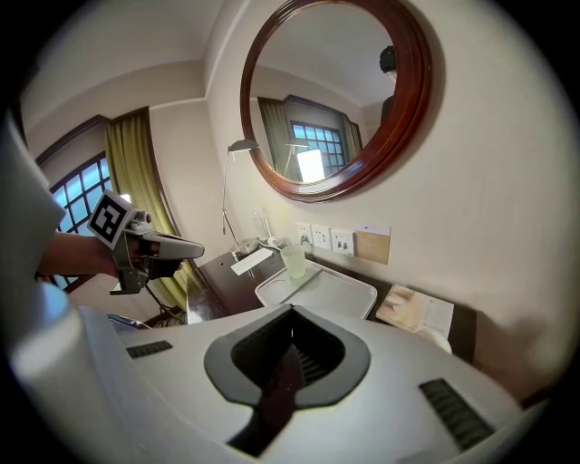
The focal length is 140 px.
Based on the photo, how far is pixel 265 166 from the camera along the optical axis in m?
0.595

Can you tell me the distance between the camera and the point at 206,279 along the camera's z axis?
1.983 feet

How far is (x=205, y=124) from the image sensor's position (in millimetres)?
1004

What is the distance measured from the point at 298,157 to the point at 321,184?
0.137m

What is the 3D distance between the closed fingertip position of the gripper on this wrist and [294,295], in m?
0.313

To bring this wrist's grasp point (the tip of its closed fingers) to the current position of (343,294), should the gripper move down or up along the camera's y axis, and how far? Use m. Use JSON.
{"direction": "down", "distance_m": 0.115}

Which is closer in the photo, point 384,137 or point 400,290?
point 384,137

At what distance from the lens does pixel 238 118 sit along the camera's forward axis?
2.070ft

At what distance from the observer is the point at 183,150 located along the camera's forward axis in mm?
955

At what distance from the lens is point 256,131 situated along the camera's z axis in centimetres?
56.1

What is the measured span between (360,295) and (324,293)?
100mm

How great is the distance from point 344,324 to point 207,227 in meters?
1.455

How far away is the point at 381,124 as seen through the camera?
20.9 centimetres

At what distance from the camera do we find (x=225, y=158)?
1041 mm

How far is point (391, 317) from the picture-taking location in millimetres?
243

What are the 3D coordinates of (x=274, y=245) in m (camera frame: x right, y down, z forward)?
(-0.097, 0.058, 0.747)

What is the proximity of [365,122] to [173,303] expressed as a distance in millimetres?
2092

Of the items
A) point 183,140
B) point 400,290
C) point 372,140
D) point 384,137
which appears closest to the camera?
point 384,137

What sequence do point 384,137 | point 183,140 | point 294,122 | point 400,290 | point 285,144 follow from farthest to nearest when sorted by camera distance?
1. point 183,140
2. point 285,144
3. point 294,122
4. point 400,290
5. point 384,137

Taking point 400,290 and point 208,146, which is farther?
point 208,146

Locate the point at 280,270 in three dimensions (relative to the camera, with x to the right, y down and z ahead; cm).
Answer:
(-4.2, 13.5, 50.0)

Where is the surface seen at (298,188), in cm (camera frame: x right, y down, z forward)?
(2.6, -16.9, 48.6)

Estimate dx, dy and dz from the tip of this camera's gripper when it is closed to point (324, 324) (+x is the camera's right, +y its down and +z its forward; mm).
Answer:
(28, 3, -32)

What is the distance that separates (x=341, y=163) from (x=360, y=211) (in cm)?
14.3

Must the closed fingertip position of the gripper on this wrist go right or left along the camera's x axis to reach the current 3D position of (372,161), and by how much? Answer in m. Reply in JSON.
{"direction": "right", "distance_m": 0.188}

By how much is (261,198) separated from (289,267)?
1.710ft

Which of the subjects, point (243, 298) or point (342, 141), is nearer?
point (342, 141)
